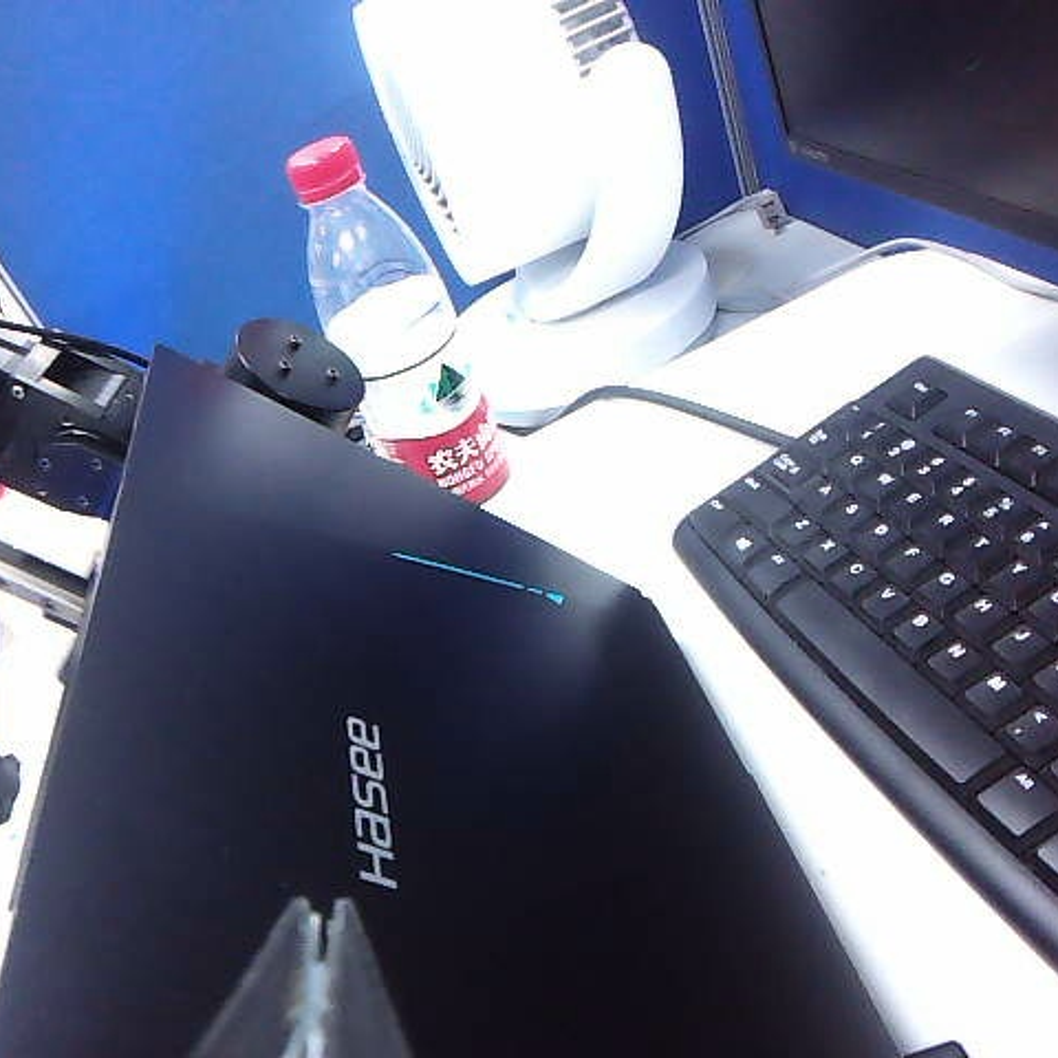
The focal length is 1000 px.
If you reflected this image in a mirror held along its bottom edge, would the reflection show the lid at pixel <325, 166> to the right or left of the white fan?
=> left
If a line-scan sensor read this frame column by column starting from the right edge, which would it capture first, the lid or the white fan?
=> the white fan
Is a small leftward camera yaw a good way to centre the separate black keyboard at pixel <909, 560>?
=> no
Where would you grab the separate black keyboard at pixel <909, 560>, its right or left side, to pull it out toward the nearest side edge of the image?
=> right
